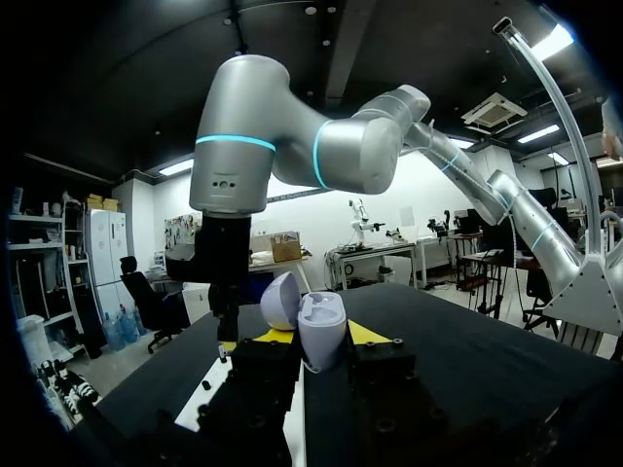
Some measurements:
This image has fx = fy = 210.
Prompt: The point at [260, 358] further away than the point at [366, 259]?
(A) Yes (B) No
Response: B

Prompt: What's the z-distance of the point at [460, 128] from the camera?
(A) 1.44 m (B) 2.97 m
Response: B

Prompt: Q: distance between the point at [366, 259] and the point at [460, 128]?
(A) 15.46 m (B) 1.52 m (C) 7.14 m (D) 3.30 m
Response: D

